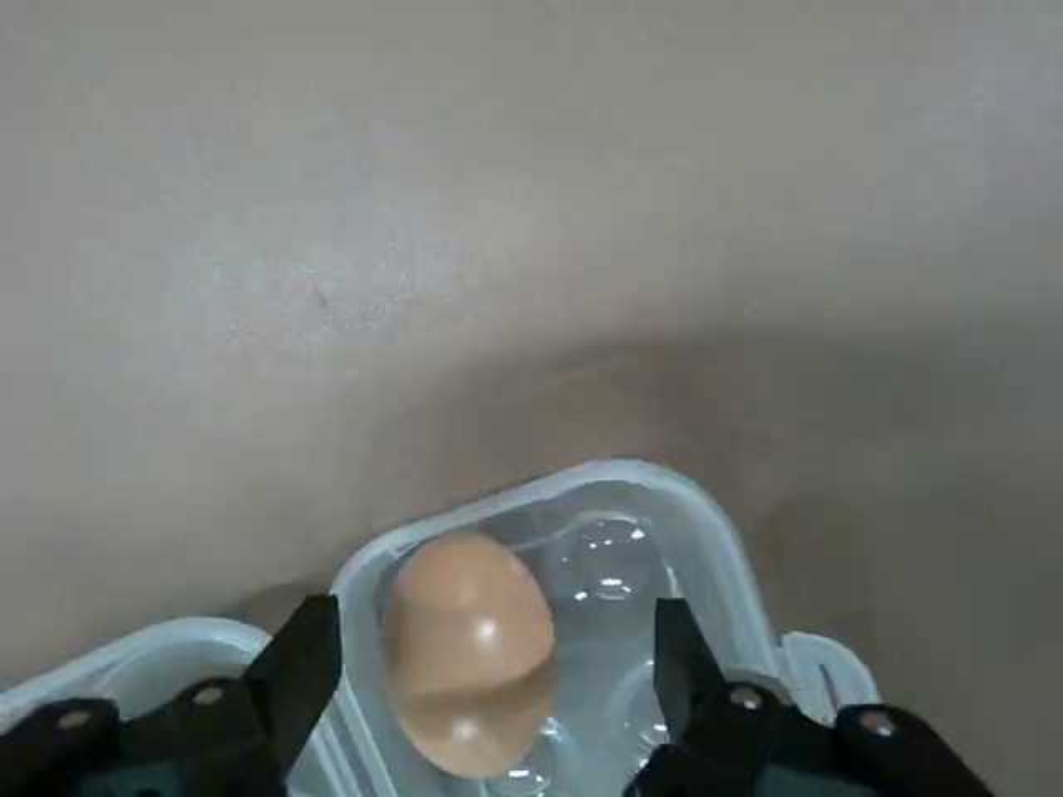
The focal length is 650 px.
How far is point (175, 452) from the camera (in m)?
0.184
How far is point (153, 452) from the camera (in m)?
0.184
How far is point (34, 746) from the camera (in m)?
0.089
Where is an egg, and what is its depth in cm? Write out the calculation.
Position in the image: (467, 615)
Edges: (386, 655), (552, 655)
Span in pixels = 552 - 386 = 166 px
True span ≈ 4.0 cm
Distance from the camera = focal length × true span / span in pixels = 650 × 4.0 / 166 = 15.7 cm
